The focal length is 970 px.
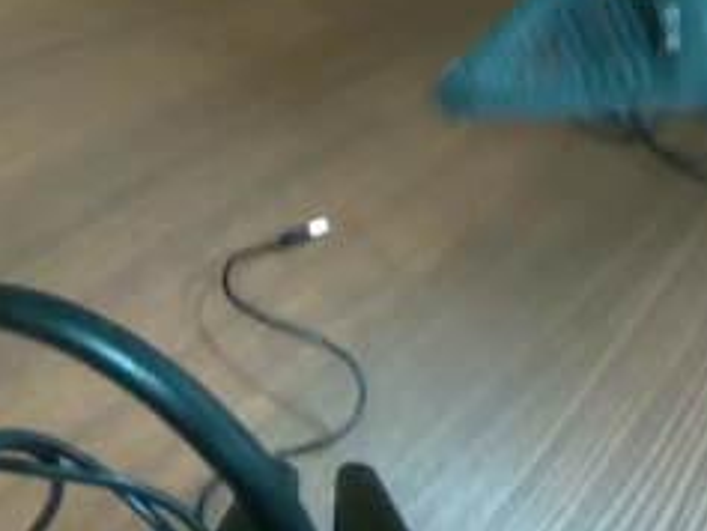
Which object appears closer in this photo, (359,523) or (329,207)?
(359,523)

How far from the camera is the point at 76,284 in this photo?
0.53m

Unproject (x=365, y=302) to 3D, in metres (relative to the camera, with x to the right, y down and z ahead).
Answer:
(0.006, 0.021, 0.583)

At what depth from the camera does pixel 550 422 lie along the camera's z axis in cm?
57.5

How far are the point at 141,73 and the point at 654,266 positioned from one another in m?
0.38

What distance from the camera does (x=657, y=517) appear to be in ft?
1.83

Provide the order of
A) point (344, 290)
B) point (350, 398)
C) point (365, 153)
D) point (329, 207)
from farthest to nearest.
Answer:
point (365, 153)
point (329, 207)
point (344, 290)
point (350, 398)

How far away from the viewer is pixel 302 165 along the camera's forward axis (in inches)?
25.10

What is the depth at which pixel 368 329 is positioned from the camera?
0.57 metres

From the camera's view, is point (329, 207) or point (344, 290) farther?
point (329, 207)

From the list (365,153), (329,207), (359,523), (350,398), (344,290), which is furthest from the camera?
(365,153)

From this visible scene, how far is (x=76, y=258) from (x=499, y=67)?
12.34 inches

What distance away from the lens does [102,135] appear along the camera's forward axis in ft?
1.96

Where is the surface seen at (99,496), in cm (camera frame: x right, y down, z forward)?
(-11.9, 10.7, 46.0)

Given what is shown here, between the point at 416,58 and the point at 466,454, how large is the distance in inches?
13.35

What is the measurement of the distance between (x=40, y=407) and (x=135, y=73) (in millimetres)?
258

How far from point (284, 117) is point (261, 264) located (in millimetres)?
132

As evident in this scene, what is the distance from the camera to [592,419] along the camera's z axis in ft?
1.92

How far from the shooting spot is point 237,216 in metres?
0.59

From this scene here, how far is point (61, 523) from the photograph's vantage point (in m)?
0.45

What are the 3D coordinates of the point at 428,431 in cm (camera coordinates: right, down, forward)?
(4.0, 8.9, 54.3)

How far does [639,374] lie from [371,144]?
0.23m

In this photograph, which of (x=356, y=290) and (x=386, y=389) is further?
(x=356, y=290)
